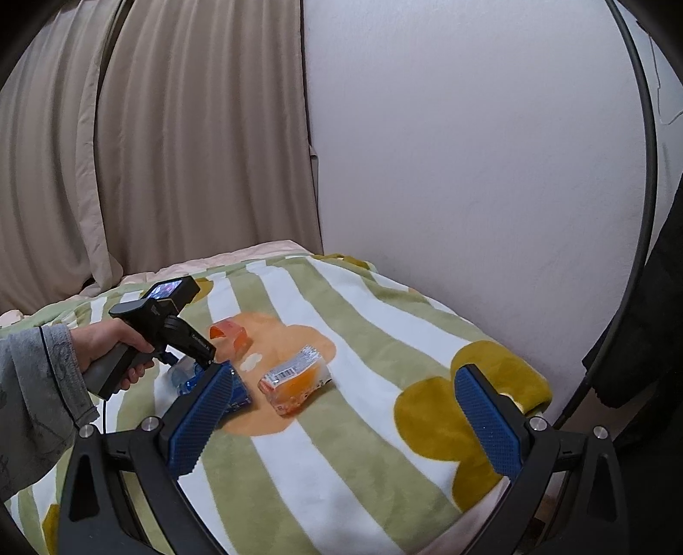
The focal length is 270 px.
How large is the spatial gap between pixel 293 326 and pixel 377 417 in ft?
0.824

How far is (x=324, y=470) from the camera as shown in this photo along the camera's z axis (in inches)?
8.92

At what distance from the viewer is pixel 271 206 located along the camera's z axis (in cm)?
117.2

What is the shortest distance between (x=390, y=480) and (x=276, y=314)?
1.271ft

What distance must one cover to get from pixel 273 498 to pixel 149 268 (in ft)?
3.699

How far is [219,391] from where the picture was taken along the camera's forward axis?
9.4cm

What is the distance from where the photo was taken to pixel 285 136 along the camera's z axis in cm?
107.8

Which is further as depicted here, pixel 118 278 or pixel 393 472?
pixel 118 278

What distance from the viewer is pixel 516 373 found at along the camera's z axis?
0.274m

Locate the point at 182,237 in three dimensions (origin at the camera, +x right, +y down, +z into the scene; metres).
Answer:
(-0.700, -0.183, 1.008)

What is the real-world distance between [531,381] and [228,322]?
479 millimetres

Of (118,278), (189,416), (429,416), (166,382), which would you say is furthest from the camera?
(118,278)

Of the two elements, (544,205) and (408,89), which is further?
(408,89)

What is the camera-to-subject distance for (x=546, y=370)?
42.9cm

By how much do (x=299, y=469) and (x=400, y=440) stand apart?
0.387 feet

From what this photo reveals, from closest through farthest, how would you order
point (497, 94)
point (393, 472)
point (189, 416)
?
point (189, 416) < point (393, 472) < point (497, 94)

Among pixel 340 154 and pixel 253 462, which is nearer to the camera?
pixel 253 462

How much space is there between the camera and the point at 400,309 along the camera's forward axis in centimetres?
51.0

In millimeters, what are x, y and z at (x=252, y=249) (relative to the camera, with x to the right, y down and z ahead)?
(-368, -117, 1052)

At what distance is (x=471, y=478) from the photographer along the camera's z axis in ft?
0.632

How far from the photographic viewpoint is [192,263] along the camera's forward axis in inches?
37.28

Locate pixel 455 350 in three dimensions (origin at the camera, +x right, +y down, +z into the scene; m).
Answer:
(0.173, 0.109, 0.365)

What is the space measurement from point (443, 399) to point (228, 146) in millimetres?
1181
